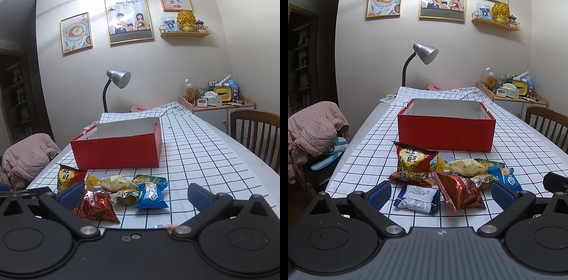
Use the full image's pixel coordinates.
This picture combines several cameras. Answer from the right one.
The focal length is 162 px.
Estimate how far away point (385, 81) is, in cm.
122.8
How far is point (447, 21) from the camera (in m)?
1.079
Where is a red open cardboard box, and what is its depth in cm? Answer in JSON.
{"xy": [446, 134], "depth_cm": 45.8}
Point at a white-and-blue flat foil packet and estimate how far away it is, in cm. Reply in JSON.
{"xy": [417, 199], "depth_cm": 29.1}
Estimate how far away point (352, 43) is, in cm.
101.3
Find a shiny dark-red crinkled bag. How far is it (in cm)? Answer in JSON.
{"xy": [460, 189], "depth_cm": 26.0}
